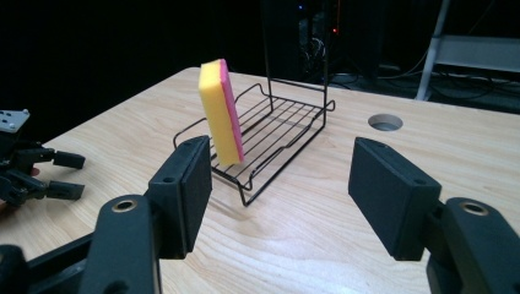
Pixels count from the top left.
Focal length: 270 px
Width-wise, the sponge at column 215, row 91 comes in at 3.0cm.
